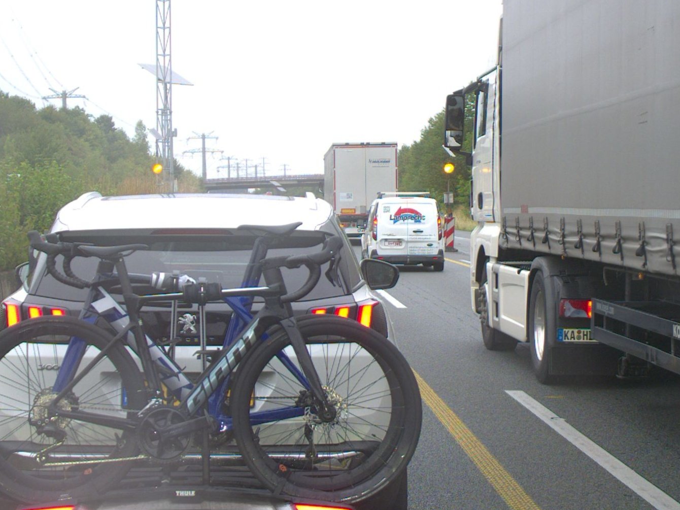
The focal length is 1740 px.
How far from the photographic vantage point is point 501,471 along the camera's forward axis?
33.3 feet

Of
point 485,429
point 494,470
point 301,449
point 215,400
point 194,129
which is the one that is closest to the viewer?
point 215,400

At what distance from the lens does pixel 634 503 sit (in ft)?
29.8

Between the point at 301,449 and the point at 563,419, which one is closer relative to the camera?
the point at 301,449

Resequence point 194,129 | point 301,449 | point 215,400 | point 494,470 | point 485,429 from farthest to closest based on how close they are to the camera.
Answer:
point 194,129, point 485,429, point 494,470, point 301,449, point 215,400

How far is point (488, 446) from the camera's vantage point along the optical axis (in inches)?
440

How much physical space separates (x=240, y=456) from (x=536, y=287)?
957 centimetres

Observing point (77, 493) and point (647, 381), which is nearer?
point (77, 493)

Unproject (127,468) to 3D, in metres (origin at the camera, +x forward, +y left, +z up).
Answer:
(6.13, 0.75, -0.75)

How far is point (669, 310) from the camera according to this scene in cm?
1231

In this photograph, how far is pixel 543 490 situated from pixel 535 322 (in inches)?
259

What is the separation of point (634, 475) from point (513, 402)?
3.79 meters

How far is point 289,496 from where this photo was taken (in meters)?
6.11

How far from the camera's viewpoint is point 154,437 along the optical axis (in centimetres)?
606

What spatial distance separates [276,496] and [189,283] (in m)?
0.92

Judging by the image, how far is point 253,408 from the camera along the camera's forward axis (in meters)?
6.69

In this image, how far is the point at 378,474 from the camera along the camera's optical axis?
6427 millimetres

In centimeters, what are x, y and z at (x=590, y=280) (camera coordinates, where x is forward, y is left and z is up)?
(1416, -203, -21)

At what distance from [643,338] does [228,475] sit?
6.69 m

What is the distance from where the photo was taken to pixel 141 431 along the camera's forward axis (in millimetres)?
6097

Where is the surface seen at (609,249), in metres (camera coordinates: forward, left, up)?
(12.58, -1.93, 0.04)

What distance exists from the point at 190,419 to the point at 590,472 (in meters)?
4.02
